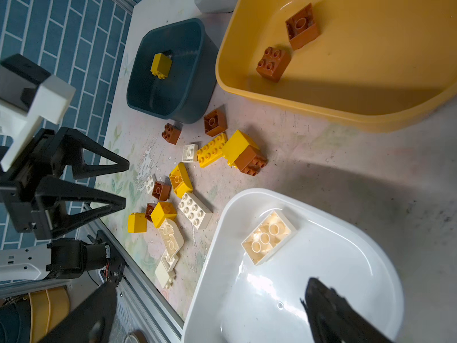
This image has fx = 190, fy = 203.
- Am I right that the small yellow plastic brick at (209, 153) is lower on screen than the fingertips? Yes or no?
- no
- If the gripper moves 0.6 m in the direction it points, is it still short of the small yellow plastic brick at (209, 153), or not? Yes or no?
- no
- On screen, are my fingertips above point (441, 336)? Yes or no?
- yes
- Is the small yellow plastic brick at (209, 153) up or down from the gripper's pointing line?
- down
